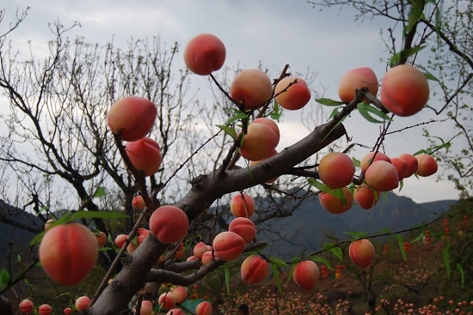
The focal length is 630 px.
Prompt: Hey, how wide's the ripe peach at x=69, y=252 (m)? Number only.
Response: 0.075

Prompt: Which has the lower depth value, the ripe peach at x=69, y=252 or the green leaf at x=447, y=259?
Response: ripe peach

